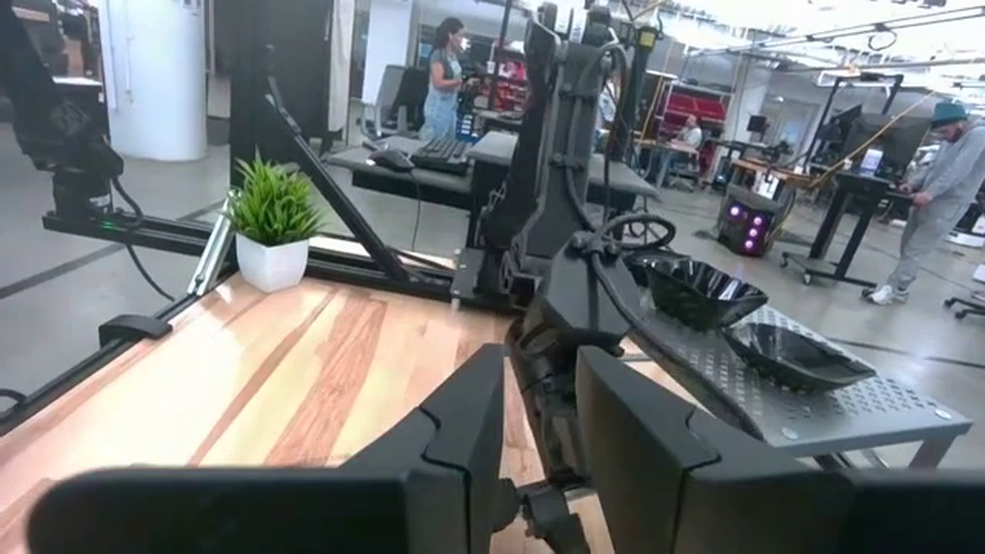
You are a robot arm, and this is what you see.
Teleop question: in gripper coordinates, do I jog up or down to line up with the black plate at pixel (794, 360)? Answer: down
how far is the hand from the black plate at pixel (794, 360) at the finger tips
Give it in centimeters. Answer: 36.9
